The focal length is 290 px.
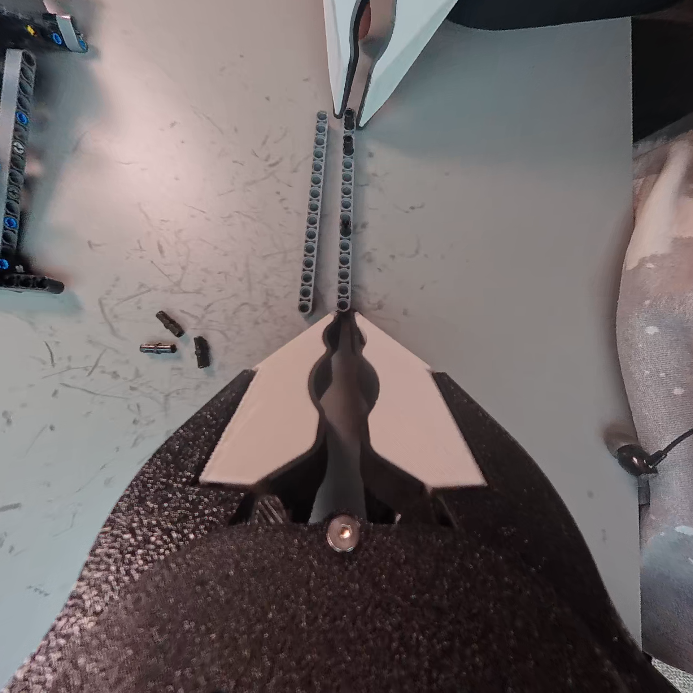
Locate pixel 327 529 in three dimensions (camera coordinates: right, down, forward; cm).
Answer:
(-0.3, 3.3, 5.3)

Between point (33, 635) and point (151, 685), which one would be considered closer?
point (151, 685)

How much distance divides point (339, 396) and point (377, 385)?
0.058 m

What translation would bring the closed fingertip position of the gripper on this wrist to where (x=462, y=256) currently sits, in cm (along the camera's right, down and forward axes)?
(6.4, -3.6, 0.8)

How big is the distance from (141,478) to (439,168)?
0.196m

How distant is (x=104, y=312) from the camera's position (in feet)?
0.507

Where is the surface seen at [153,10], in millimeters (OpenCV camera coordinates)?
(-122, -213, 184)

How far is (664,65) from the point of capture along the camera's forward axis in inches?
9.99

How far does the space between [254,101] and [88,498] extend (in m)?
0.233

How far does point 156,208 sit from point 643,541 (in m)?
0.305

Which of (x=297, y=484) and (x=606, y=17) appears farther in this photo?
(x=606, y=17)

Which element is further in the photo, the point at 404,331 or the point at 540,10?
the point at 540,10

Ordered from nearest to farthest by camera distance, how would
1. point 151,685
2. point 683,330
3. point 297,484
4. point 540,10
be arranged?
point 151,685, point 297,484, point 683,330, point 540,10

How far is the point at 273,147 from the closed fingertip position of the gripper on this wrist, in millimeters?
112

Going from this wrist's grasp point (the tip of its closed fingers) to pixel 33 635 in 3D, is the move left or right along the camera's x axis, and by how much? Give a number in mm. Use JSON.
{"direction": "left", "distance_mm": 140}

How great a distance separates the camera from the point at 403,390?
0.293 ft

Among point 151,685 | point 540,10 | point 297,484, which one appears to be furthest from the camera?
point 540,10

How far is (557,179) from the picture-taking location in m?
0.168

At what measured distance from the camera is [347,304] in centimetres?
15.1

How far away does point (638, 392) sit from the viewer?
141 mm

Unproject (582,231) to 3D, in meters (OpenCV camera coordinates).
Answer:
(0.132, -0.064, 0.163)

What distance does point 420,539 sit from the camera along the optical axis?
5.1cm

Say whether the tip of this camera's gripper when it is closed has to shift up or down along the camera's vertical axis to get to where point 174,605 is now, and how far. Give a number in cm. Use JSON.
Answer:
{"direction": "down", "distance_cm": 5.3}

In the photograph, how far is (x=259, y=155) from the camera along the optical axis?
0.556ft

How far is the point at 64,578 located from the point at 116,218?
0.181 m

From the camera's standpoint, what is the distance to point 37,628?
131 millimetres

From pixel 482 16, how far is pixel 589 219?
142mm
